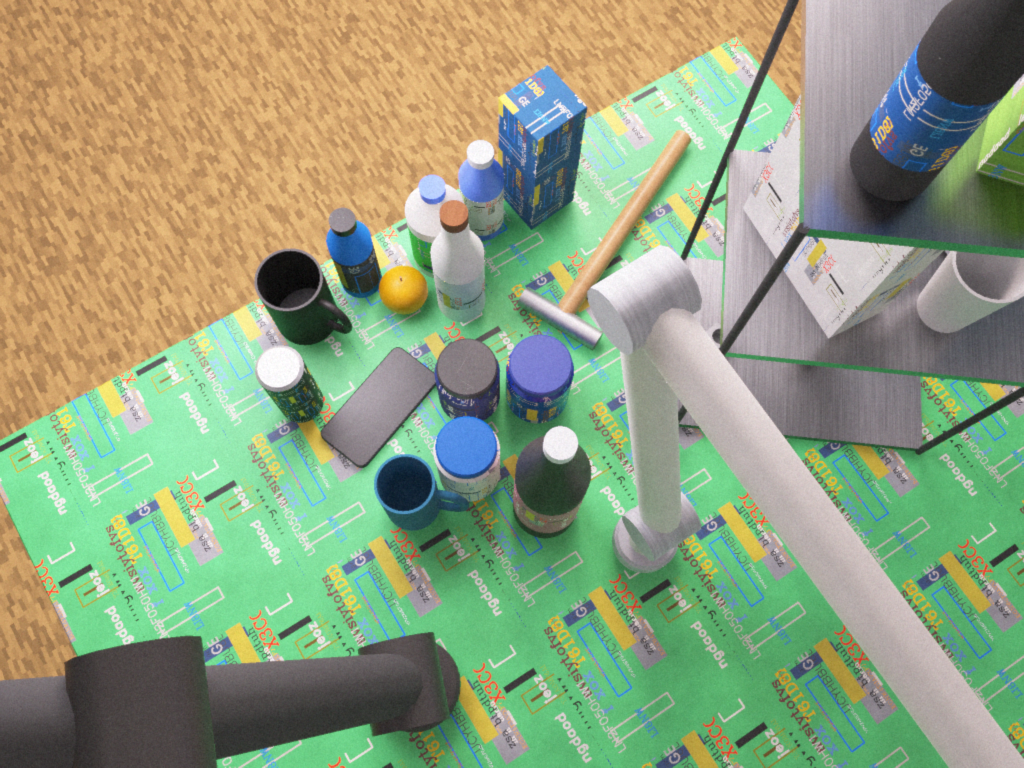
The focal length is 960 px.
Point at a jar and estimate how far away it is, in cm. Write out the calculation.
Pixel: (467, 458)
Opposite edges: (434, 459), (499, 459)
Size in pixels = 499 - 434 = 65 px
Real size ≈ 6.9 cm
Depth = focal length * real size / size in pixels = 960 * 6.9 / 65 = 101.9 cm
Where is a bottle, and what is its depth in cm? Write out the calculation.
Pixel: (458, 265)
Opposite edges: (432, 262), (483, 259)
Size in pixels = sqrt((483 - 432)^2 + (262 - 259)^2) = 51 px
Real size ≈ 5.7 cm
Depth = focal length * real size / size in pixels = 960 * 5.7 / 51 = 107.3 cm
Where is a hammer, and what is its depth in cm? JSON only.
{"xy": [604, 253], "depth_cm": 120.6}
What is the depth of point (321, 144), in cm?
221.0
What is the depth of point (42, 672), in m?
1.845
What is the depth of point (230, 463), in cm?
114.2
